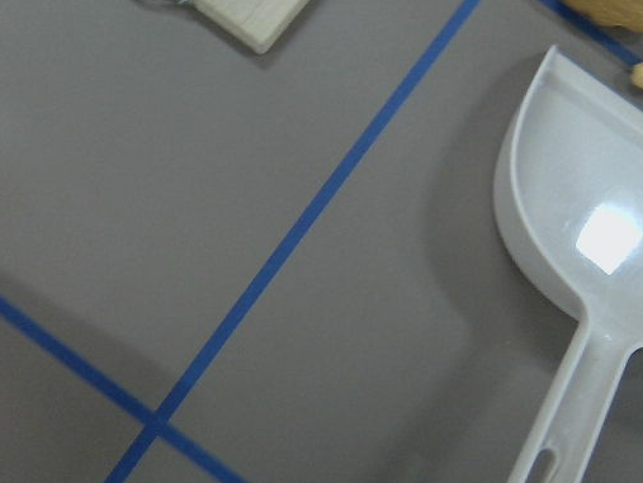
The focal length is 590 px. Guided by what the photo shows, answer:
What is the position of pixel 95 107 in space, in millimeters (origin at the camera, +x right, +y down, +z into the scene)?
(-155, -92, 404)

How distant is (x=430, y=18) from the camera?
43.2cm

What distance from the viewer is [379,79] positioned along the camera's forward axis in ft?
1.384

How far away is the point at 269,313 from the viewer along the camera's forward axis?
0.391m

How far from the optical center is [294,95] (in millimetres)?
415

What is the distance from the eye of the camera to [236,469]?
0.374m

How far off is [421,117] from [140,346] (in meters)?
0.248

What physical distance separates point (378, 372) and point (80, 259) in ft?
0.690

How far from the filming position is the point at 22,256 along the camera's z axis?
38.6 centimetres

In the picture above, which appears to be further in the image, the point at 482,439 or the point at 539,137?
the point at 539,137

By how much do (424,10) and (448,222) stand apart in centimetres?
15.7

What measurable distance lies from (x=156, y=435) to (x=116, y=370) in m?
0.049

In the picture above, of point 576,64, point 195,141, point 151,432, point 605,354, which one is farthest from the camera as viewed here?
point 576,64

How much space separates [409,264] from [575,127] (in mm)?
157

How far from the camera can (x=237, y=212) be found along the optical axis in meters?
0.400

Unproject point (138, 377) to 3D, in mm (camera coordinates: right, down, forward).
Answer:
(-118, 88, 379)

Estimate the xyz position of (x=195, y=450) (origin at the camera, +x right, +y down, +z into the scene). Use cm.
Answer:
(-8.0, 13.4, 37.4)

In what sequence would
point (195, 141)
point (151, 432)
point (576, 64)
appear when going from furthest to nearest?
point (576, 64)
point (195, 141)
point (151, 432)

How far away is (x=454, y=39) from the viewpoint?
43.0cm

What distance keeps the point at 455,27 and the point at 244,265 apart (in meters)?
0.231

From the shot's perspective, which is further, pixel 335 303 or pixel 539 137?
pixel 539 137

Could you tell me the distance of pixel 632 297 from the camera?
1.340 feet
